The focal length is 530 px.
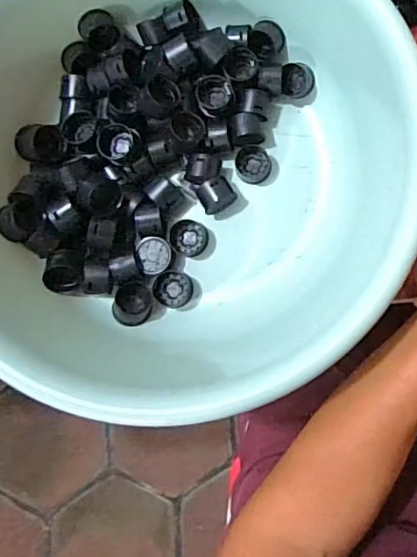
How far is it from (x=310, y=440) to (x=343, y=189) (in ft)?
0.527

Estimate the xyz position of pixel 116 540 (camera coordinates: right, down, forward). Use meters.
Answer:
(-0.157, 0.466, 1.096)

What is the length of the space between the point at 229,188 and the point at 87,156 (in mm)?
100

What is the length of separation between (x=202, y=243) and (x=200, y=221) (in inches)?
0.63

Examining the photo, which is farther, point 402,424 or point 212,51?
point 212,51

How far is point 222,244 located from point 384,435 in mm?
164

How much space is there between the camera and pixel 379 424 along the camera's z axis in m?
0.313

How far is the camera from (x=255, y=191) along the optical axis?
1.250ft

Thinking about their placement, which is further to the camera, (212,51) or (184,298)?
(184,298)

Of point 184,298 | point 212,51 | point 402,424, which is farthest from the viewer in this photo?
point 184,298

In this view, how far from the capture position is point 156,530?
1084mm

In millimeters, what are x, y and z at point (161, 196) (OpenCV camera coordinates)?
(-31, -59, 371)

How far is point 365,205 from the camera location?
34.3 cm

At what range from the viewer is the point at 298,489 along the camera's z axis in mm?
320

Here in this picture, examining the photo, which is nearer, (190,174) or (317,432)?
(317,432)

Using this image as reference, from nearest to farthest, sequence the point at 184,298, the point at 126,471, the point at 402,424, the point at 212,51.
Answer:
the point at 402,424, the point at 212,51, the point at 184,298, the point at 126,471

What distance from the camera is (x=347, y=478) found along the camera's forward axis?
31.4 centimetres

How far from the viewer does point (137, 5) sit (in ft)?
1.211

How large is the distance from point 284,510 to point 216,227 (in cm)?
18.1

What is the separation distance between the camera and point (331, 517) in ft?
1.025

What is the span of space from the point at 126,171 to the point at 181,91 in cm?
6.7

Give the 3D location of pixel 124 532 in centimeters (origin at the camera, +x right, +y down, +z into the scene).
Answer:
(-14.3, 45.2, 109.1)

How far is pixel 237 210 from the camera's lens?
0.382 meters
